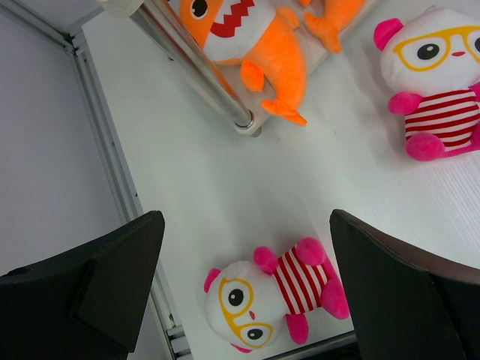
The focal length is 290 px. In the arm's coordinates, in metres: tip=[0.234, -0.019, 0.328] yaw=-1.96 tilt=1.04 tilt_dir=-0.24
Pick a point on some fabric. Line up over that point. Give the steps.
Fabric: at (301, 281)
Going straight down, the gripper lands at: (300, 221)
Gap right in the image ≈ 0.004 m
Gap up in the image ≈ -0.077 m
Image right, in the arm's axes = (cos(yaw), sin(yaw)) = (cos(-1.96), sin(-1.96)) = (-0.379, -0.925)
Image up, in the arm's axes = (-sin(yaw), cos(yaw)) = (0.925, -0.379)
Move = gap right × image right + gap up × image up = 0.004 × (-0.379, -0.925) + (-0.077) × (0.925, -0.379) = (-0.073, 0.025) m
Target = tip + move = (0.234, -0.019) + (-0.073, 0.025) = (0.161, 0.006) m
Distance to move = √((-0.073)² + 0.025²) = 0.077 m
Lined up already (within 0.02 m)? 0.077 ≥ 0.02, so no
